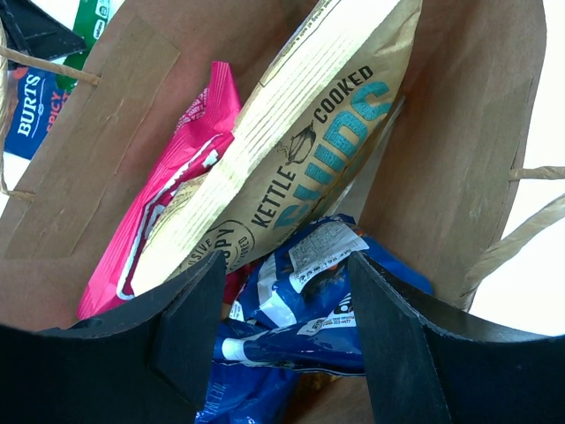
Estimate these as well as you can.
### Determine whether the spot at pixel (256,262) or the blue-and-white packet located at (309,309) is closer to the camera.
the blue-and-white packet located at (309,309)

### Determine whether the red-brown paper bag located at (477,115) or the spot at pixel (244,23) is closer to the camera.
the red-brown paper bag located at (477,115)

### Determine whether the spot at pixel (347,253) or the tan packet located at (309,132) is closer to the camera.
the tan packet located at (309,132)

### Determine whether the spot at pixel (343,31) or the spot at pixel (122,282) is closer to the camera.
the spot at pixel (343,31)

